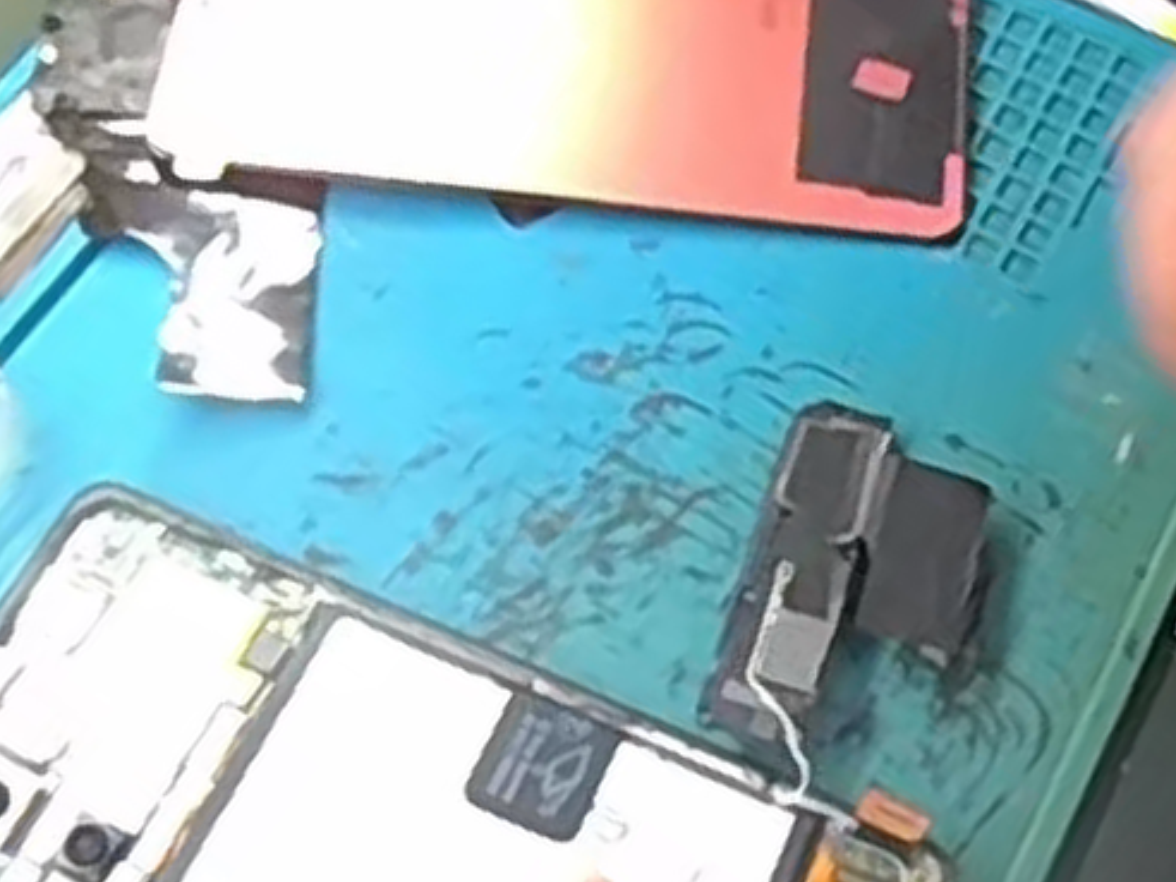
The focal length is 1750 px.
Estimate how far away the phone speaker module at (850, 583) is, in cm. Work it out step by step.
Edge pixels: (885, 421), (772, 758)
True size ≈ 6.1 cm
Size in the image = sqrt((885 - 772)^2 + (758 - 421)^2) = 355 px
Distance = focal length * true size / size in the image = 1750 * 6.1 / 355 = 30.1 cm
